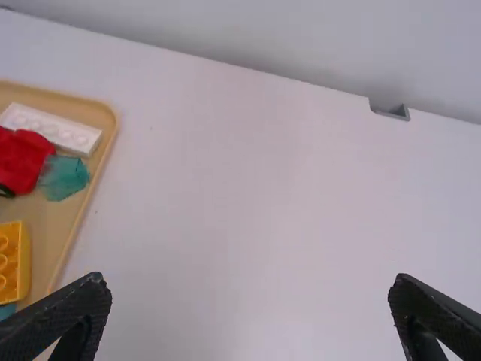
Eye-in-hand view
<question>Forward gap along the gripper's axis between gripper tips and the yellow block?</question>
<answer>108 mm</answer>
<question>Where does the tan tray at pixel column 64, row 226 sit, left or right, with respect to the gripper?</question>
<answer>left</answer>
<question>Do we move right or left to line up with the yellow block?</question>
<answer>left</answer>
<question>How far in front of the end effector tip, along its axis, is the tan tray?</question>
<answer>154 mm</answer>
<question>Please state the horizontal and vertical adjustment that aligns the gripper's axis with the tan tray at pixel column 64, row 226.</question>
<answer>left by 170 mm; down by 82 mm</answer>
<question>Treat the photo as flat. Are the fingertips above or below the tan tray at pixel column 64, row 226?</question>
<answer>below</answer>
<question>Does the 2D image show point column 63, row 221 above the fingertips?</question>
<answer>yes</answer>
